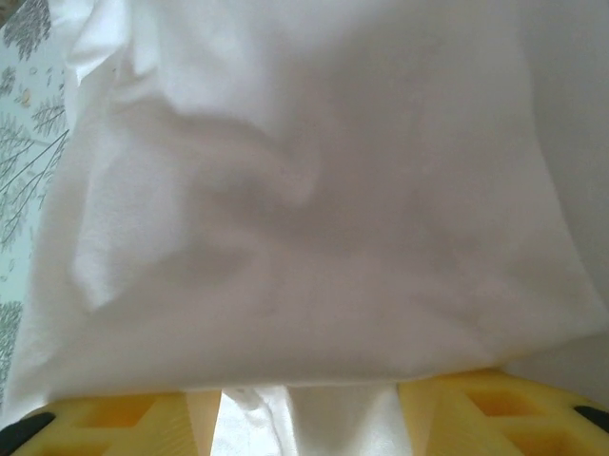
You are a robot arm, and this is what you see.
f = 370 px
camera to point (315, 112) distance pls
10.1 cm.

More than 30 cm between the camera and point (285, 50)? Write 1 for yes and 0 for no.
0

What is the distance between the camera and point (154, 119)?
11.2 cm.

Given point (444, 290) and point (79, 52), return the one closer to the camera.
Point (444, 290).

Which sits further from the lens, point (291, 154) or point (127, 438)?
Point (291, 154).

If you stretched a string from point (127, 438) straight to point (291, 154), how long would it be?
7.2 cm.

